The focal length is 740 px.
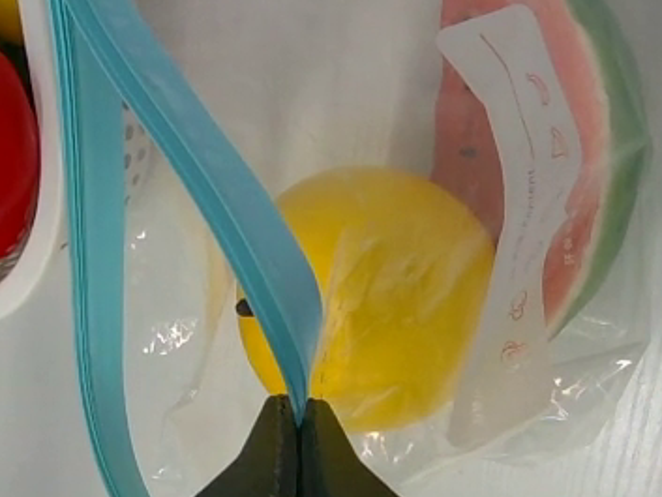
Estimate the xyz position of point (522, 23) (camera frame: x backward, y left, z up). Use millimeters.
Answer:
(-213, -53, 62)

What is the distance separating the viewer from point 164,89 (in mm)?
126

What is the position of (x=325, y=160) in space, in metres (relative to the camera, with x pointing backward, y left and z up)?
(-0.296, 0.003, 0.034)

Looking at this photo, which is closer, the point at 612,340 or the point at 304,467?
the point at 304,467

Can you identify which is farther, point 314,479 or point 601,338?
point 601,338

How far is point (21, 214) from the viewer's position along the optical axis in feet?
0.834

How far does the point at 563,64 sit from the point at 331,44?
0.336 feet

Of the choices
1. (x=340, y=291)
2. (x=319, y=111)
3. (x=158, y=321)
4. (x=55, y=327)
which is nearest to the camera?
(x=340, y=291)

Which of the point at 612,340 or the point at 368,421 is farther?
the point at 612,340

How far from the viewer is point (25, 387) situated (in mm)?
397

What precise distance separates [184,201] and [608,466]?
0.203m

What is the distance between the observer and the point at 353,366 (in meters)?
0.202

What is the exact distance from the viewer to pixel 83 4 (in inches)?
4.76

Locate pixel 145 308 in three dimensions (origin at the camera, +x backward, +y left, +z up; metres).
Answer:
(-0.338, 0.086, -0.028)

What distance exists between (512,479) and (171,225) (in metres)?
0.181

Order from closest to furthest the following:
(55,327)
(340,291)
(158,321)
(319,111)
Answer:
(340,291), (319,111), (158,321), (55,327)

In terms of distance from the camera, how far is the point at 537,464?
28.5 centimetres

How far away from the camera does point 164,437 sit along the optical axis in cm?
35.2

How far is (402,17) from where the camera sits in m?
0.273

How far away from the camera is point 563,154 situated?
208 mm

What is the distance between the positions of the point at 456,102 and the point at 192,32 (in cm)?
11.6

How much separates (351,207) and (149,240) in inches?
5.82

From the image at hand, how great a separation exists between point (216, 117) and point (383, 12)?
0.270 feet
